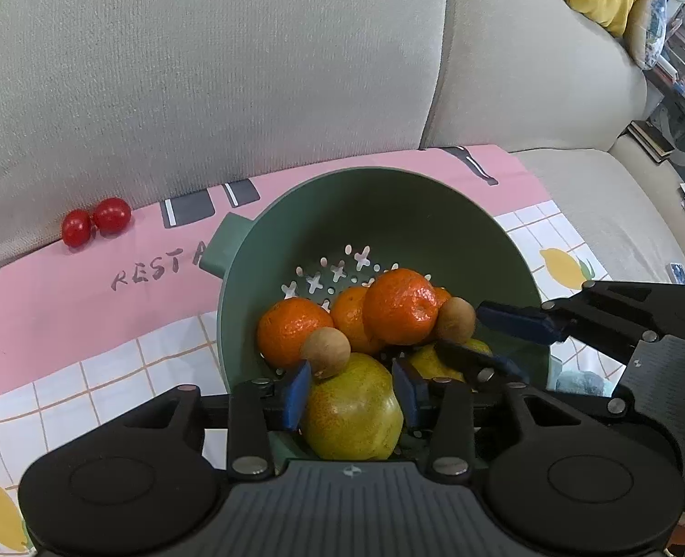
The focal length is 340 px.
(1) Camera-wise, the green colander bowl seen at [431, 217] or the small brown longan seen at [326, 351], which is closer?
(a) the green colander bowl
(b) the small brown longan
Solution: (b)
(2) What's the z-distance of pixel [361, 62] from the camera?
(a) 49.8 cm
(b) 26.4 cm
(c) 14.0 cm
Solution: (b)
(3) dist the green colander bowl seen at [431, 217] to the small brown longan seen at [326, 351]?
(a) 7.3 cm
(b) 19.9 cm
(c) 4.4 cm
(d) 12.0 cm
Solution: (d)
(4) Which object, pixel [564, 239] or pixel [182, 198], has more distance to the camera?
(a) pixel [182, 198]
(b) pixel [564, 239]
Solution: (b)
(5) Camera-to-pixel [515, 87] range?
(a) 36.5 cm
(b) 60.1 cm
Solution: (a)
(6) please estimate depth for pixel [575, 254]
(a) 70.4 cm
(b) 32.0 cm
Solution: (b)
